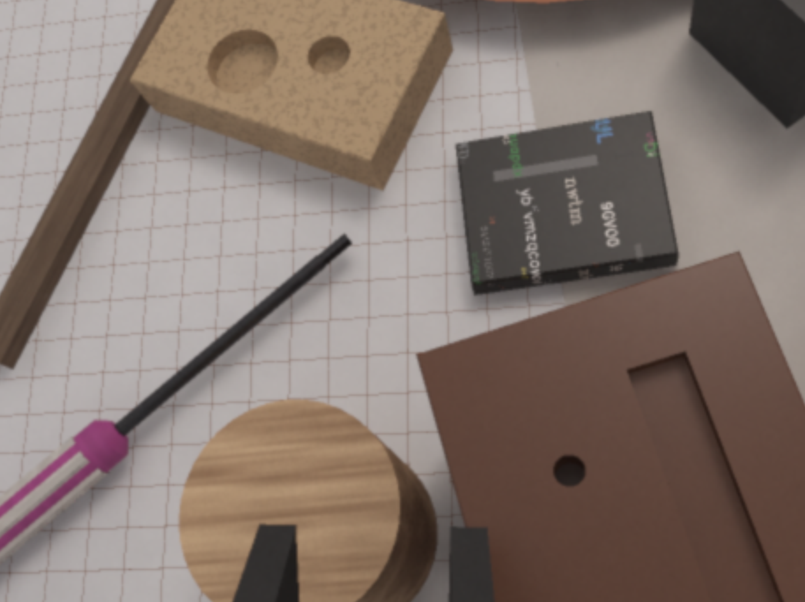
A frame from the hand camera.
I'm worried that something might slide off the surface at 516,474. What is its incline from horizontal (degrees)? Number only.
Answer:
0
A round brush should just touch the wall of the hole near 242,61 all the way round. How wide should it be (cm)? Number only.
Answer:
2
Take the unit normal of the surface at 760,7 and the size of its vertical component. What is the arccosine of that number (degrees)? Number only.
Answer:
90
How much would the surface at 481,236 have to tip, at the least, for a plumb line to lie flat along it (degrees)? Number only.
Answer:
90
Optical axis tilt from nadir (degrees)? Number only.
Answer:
23
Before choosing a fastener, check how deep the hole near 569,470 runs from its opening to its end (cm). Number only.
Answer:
1
